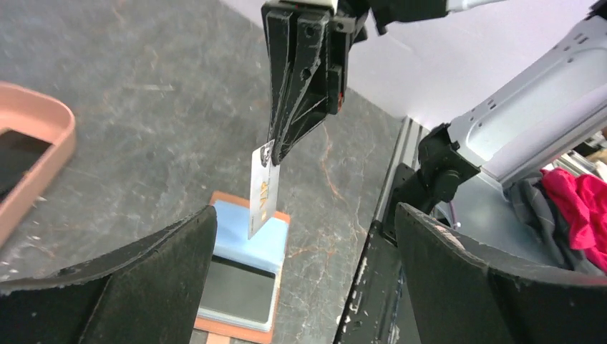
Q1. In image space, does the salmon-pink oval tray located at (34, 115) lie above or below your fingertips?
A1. above

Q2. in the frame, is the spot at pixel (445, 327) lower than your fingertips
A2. yes

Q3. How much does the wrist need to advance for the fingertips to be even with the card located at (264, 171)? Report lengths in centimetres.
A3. 9.0 cm

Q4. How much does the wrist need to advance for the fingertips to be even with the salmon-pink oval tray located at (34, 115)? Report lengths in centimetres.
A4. 18.1 cm

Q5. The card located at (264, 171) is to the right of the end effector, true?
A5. no

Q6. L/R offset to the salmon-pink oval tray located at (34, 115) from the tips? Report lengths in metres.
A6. 0.294 m left

